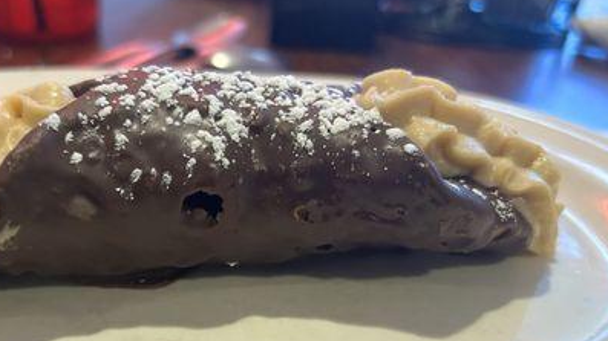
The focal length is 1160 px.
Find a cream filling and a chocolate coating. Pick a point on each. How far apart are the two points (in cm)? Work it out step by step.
Cream filling: at (470, 146), depth ≈ 24.3 cm
Chocolate coating: at (207, 184), depth ≈ 22.5 cm
Offset in the image plane ≈ 5.5 cm
Depth offset = 24.3 - 22.5 = 1.8 cm
Straight-line distance = sqrt(offset in the image plane^2 + depth offset^2) = sqrt(5.5^2 + 1.8^2) = 5.8 cm
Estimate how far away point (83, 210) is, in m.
0.22
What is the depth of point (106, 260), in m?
0.23
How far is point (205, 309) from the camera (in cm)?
23.2
